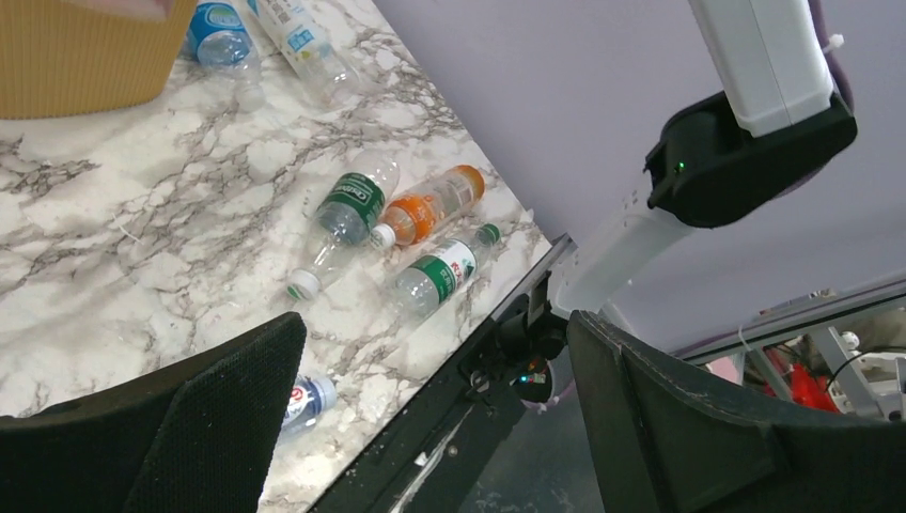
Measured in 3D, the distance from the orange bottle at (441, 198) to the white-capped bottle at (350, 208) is 5.6 inches.
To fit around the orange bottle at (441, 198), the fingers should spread 2.4 inches.
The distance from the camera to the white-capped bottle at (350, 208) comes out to 20.6 inches.
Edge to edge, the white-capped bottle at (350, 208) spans 2.5 inches.
